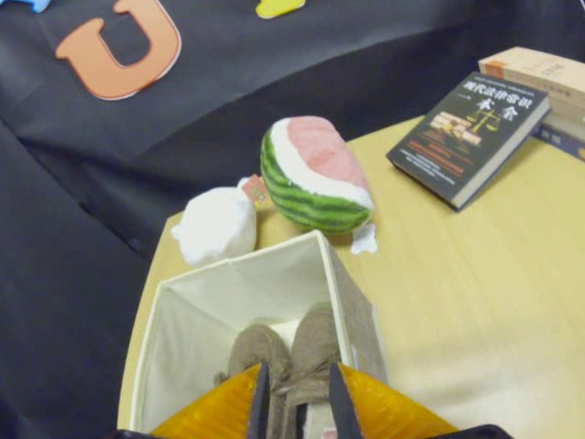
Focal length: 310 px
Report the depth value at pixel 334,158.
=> Depth: 45.0 centimeters.
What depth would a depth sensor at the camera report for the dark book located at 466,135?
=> 41.6 centimeters or so.
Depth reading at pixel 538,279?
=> About 28.0 centimeters from the camera.
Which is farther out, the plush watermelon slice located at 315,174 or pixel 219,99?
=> It would be pixel 219,99.
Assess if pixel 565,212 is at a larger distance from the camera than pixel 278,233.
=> No.
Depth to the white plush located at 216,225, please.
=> The depth is 47.4 centimeters.
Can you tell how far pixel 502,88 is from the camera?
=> Looks like 39.8 centimeters.
